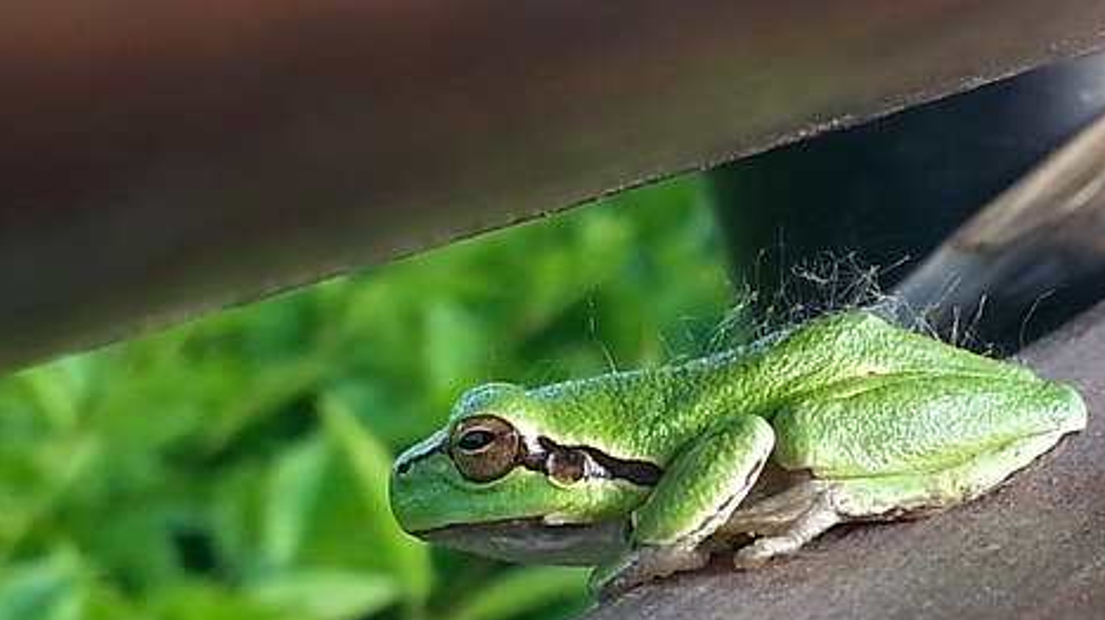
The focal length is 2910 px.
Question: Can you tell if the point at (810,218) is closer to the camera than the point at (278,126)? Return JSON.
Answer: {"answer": false}

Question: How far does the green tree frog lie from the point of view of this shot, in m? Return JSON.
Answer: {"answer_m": 0.162}

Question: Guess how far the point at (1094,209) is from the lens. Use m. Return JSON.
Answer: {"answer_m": 0.161}

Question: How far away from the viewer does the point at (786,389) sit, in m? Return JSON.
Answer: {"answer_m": 0.167}

